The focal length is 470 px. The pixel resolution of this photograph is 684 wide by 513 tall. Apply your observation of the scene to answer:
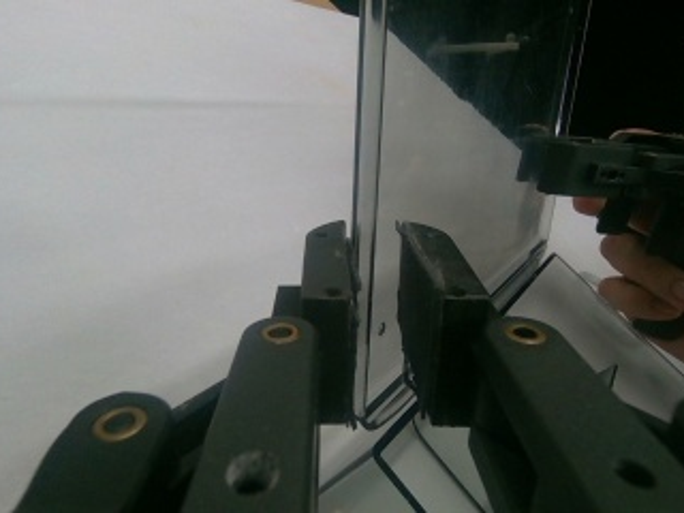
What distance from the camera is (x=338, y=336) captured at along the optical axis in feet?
0.269

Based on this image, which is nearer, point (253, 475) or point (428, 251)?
point (253, 475)

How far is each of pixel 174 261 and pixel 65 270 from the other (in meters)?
0.035

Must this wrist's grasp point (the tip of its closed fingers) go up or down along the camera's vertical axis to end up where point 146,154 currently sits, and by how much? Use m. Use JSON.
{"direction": "up", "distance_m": 0.045}

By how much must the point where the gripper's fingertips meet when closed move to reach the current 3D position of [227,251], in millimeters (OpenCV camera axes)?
(-52, -4, 71)

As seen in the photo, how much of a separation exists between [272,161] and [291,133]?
0.040 metres

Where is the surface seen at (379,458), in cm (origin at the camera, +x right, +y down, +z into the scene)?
(1.2, 6.7, 15.4)

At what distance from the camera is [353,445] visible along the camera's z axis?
0.497 ft

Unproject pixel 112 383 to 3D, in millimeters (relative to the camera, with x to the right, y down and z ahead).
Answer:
(-63, 35, 125)

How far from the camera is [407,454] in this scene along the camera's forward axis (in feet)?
0.529

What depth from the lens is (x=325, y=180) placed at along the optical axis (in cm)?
26.0

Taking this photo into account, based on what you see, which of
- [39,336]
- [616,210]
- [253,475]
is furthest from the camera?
[616,210]

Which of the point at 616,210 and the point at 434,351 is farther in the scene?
the point at 616,210

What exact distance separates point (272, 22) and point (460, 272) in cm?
36.6

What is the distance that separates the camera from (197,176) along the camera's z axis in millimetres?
204

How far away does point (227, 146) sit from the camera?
23.1 centimetres

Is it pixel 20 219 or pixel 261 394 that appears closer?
pixel 261 394

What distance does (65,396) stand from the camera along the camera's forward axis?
4.60 inches

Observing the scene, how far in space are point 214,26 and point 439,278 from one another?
12.04 inches

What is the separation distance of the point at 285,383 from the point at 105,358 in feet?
0.295

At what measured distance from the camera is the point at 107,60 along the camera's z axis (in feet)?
0.743

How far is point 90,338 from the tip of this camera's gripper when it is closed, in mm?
83

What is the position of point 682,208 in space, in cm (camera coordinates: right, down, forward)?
(16.3, -2.3, 22.6)

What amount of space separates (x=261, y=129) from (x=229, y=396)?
0.729 ft

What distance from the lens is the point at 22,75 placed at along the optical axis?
0.188 m

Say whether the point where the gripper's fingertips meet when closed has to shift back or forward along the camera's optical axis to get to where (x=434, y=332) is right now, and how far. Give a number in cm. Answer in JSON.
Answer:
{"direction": "back", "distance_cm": 3.1}

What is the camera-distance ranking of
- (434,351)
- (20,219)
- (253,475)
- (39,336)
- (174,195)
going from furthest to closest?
(174,195), (20,219), (39,336), (434,351), (253,475)
